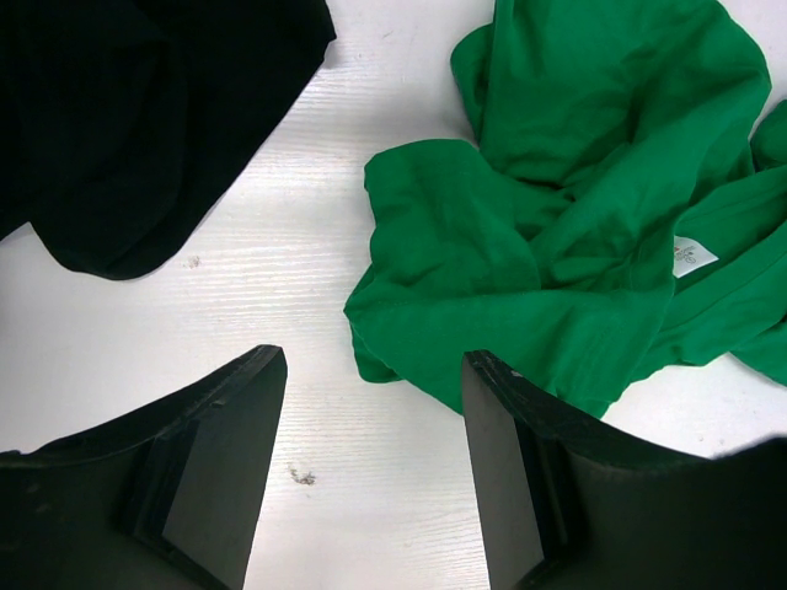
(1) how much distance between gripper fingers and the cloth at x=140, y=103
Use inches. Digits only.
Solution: 7.6
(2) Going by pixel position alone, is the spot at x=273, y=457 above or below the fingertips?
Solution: below
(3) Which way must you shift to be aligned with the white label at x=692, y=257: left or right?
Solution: right
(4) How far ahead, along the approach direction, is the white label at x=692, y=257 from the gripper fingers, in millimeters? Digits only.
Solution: 118
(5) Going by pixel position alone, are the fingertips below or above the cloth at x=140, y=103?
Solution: below
